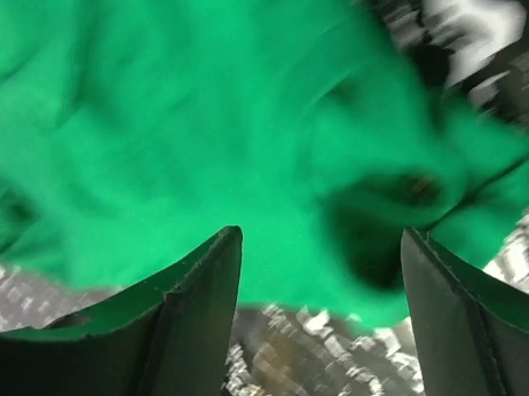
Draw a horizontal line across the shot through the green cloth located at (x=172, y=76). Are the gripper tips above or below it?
In the shot, the gripper tips are below the green cloth located at (x=172, y=76).
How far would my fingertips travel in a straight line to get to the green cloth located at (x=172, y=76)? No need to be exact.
Something like 13cm.
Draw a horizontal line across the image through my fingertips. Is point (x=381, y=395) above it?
No.
